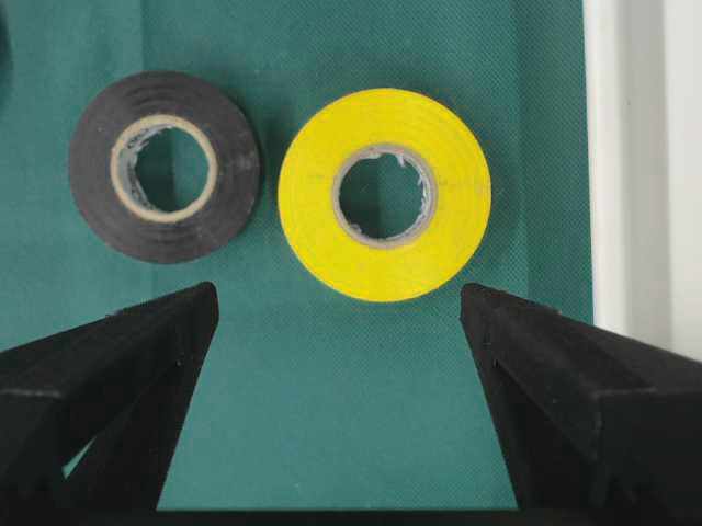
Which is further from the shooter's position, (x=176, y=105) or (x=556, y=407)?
(x=176, y=105)

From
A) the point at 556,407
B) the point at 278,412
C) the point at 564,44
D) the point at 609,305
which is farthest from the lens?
the point at 278,412

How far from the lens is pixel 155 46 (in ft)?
0.839

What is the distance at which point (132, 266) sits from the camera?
269 millimetres

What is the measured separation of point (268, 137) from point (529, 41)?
10.0cm

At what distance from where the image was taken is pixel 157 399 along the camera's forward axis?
129 mm

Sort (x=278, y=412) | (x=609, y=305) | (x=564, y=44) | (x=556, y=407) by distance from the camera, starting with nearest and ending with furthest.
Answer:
(x=556, y=407), (x=609, y=305), (x=564, y=44), (x=278, y=412)

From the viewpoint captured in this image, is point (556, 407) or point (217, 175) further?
point (217, 175)

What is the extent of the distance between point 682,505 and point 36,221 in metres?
0.247

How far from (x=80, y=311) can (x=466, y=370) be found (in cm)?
15.0

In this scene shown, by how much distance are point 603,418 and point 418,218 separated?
0.179 meters

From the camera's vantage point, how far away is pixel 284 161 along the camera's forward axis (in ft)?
0.807

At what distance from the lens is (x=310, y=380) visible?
0.905 ft

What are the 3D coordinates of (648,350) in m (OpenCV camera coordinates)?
(0.043, 0.011, 0.102)

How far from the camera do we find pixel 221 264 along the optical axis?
0.269 m

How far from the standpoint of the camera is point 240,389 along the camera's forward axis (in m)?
0.277

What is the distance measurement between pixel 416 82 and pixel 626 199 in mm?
89

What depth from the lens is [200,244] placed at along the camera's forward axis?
0.251 m

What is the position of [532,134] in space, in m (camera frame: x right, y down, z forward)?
(0.068, -0.051, 0.261)

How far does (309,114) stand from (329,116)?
0.019 meters

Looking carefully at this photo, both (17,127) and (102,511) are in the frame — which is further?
(17,127)

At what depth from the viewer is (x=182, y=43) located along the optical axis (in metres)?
0.256

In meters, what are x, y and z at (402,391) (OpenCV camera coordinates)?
(0.021, 0.046, 0.277)
